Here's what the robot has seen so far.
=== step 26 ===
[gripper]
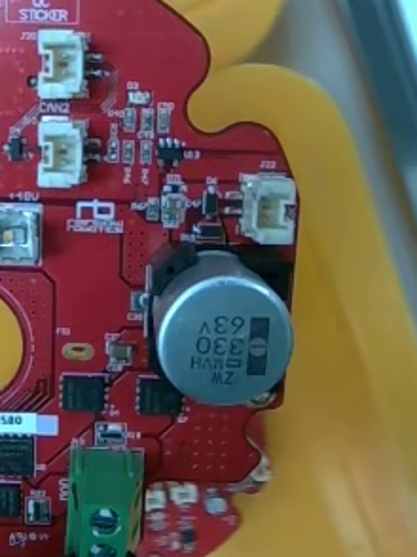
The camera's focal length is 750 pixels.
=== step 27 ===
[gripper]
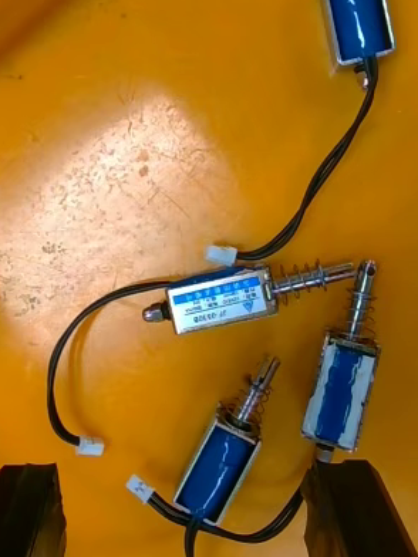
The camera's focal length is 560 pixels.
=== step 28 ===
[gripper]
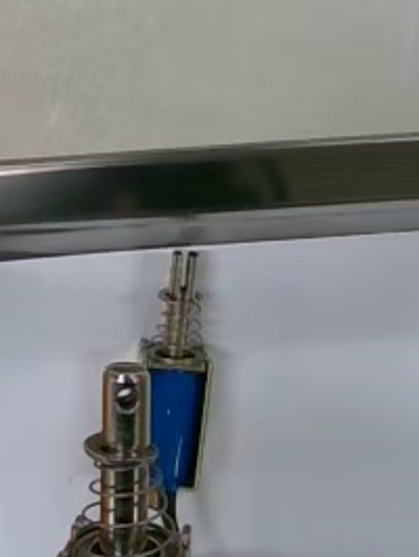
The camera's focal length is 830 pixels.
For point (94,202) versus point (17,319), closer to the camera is point (94,202).
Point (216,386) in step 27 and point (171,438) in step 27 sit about 0.023 meters from each other.
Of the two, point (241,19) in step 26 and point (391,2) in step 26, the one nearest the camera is point (241,19) in step 26.
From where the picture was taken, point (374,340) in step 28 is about 0.191 meters away.
